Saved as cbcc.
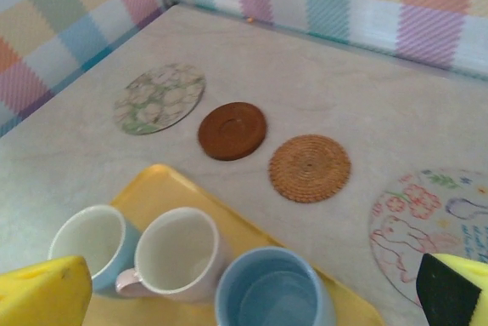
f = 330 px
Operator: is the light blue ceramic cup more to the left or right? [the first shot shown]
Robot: left
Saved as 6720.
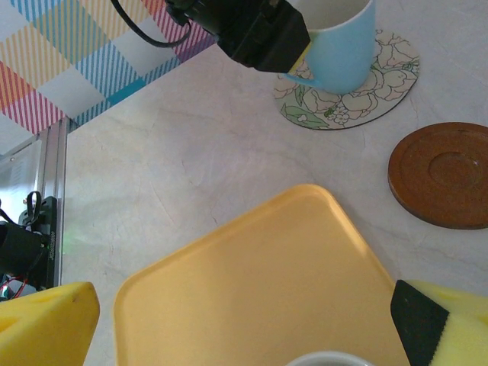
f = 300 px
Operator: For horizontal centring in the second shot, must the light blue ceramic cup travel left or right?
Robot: left
